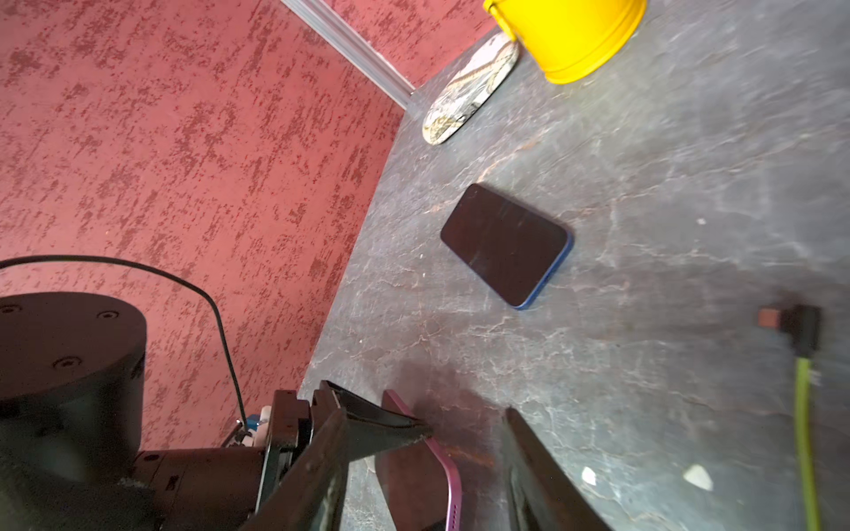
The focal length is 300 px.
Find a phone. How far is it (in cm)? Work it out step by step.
Pixel: (511, 246)
Endpoints: (477, 274), (526, 209)
Size in pixels = sqrt((526 - 477)**2 + (274 - 209)**2) = 81 px
True size ~ 6.9 cm
Distance = focal length * true size / size in pixels = 300 * 6.9 / 81 = 25.6 cm
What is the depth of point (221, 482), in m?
0.143
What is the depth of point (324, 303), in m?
0.596
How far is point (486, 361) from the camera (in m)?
0.244
